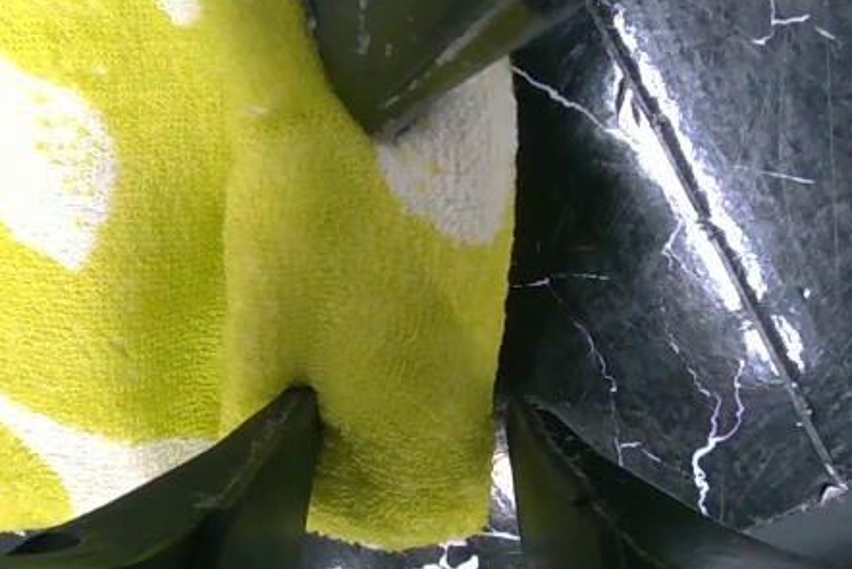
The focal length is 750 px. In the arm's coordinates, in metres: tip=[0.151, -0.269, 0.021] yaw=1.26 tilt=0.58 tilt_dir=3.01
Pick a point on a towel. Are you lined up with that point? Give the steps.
Towel: at (101, 218)
Going straight down, the gripper lands at: (409, 418)
Error right in the picture ≈ -0.060 m
Error up in the picture ≈ 0.037 m
Picture right, in the arm's axes = (cos(yaw), sin(yaw)) = (cos(1.26), sin(1.26)) = (0.306, 0.952)
Picture up, in the arm's axes = (-sin(yaw), cos(yaw)) = (-0.952, 0.306)
Move = error right * picture right + error up * picture up = -0.060 * (0.306, 0.952) + 0.037 * (-0.952, 0.306) = (-0.054, -0.046) m
Goal = tip + move = (0.151, -0.269) + (-0.054, -0.046) = (0.097, -0.315) m
Distance to move = sqrt((-0.054)^2 + (-0.046)^2) = 0.071 m
Lined up (within 0.02 m)? 0.071 >= 0.02, so no
